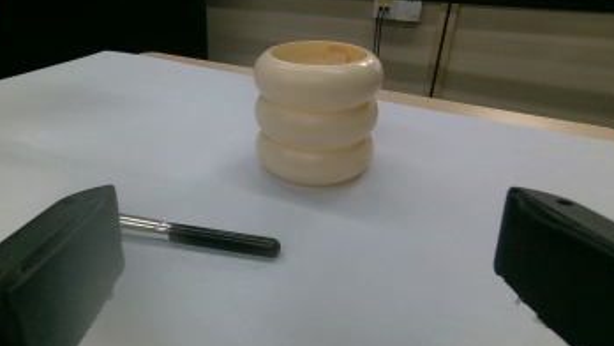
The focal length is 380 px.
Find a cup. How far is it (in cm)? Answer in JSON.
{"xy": [320, 112], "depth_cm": 28.0}
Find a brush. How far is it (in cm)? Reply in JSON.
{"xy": [203, 235], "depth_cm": 25.1}
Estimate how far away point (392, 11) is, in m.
1.415
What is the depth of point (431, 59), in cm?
145.5
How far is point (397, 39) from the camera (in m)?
1.474
